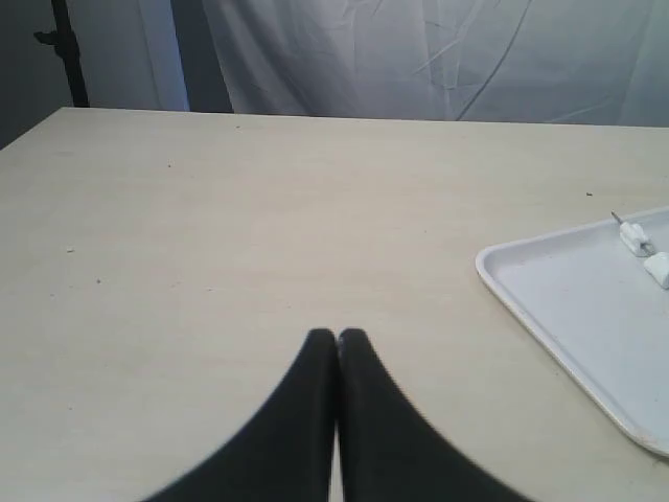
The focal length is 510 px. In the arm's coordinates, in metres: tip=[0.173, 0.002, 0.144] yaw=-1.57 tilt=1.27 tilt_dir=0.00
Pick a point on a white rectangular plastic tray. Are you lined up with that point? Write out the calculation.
White rectangular plastic tray: at (583, 295)
Spot straight below the gripper: below the picture
Error right in the picture ≈ 0.186 m
Error up in the picture ≈ 0.198 m
Picture right, in the arm's axes = (cos(yaw), sin(yaw)) = (cos(-1.57), sin(-1.57)) = (0.001, -1.000)
Picture up, in the arm's axes = (-sin(yaw), cos(yaw)) = (1.000, 0.001)
Move = error right * picture right + error up * picture up = 0.186 * (0.001, -1.000) + 0.198 * (1.000, 0.001) = (0.198, -0.186) m
Goal = tip + move = (0.173, 0.002) + (0.198, -0.186) = (0.371, -0.184) m
Length of the move = sqrt(0.198^2 + (-0.186)^2) = 0.272 m
Lined up (within 0.02 m)? 0.272 >= 0.02, so no
